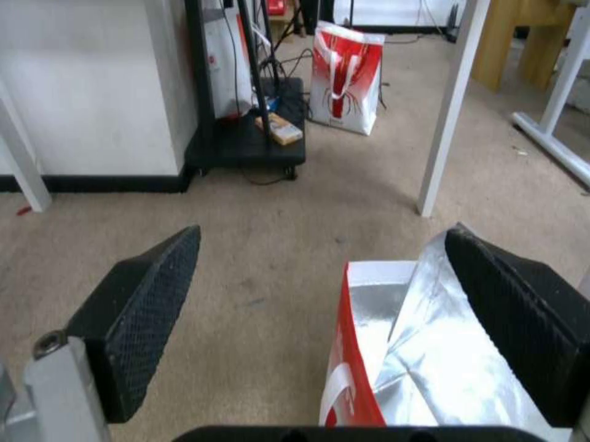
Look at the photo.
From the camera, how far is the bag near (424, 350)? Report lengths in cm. ~51.5 cm.
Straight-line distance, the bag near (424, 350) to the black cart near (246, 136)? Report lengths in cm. ~82.0 cm.
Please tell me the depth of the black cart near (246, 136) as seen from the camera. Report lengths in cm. ~109.9 cm.
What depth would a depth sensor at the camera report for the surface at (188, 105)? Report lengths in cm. ~105.2 cm.
